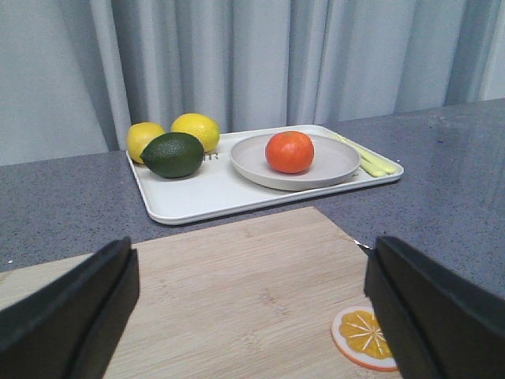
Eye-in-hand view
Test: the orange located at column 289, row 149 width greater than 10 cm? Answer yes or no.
no
